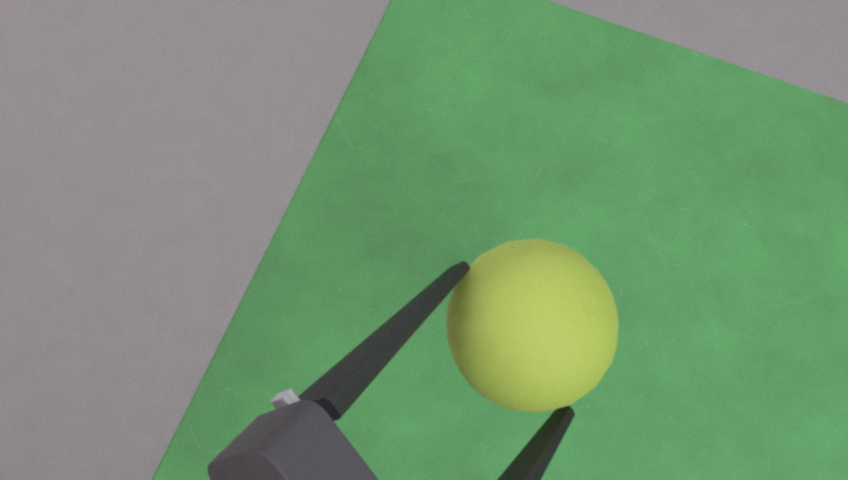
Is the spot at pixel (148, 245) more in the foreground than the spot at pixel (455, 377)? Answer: no
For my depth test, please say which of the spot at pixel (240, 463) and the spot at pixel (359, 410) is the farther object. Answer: spot at pixel (359, 410)
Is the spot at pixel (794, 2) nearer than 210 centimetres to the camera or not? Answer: yes
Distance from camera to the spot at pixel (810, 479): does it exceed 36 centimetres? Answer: yes
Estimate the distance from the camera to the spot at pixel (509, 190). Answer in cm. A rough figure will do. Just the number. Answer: 65
